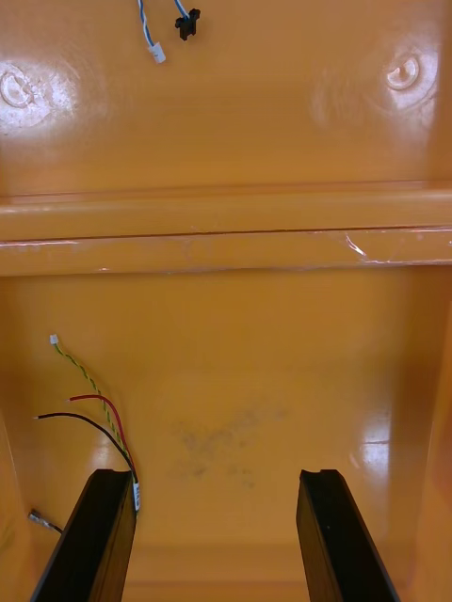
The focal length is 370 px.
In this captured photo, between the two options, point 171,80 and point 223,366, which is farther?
point 223,366

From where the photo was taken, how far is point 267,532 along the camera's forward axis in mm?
285

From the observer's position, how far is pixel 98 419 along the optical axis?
260mm

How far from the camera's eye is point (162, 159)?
21.0 centimetres

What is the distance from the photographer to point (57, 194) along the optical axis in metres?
0.217

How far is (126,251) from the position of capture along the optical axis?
161mm

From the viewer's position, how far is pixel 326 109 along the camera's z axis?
0.201m

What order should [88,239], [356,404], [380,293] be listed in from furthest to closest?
[356,404] > [380,293] > [88,239]

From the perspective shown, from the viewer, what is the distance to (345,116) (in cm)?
20.1

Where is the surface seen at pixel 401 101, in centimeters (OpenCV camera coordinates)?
(9.9, -10.8, 19.9)

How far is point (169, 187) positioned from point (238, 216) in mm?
76

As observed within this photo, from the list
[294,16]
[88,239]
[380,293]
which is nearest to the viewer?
[88,239]

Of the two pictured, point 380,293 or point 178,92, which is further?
point 380,293

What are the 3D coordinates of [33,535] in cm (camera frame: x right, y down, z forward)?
(-14.6, 18.7, 29.1)

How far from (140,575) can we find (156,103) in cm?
34.8

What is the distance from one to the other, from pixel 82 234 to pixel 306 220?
9.5 cm

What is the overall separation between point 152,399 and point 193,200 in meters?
0.151

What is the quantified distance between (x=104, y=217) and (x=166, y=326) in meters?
0.098

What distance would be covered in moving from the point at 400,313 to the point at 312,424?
0.313 ft

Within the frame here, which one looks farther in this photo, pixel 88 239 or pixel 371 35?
pixel 371 35

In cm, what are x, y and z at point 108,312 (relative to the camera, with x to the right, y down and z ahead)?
(-6.9, 0.8, 23.7)

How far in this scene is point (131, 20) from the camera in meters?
0.190

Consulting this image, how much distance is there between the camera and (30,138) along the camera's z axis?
0.209 meters
